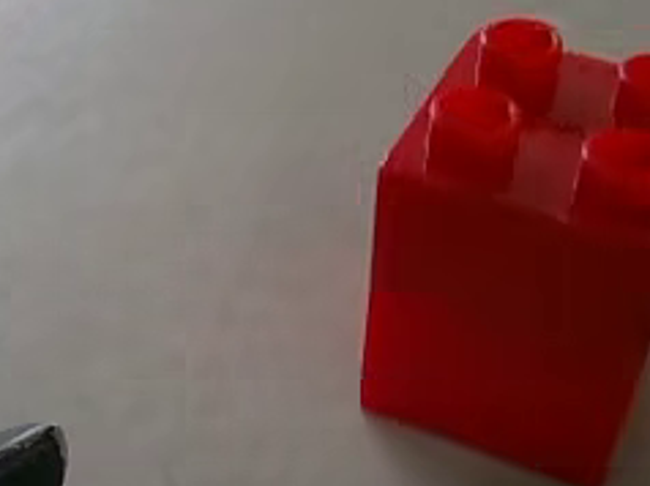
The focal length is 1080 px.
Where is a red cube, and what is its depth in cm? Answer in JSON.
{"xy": [544, 178], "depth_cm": 11.7}
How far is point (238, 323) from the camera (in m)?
0.147
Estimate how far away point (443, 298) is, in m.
0.124
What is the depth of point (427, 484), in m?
0.133
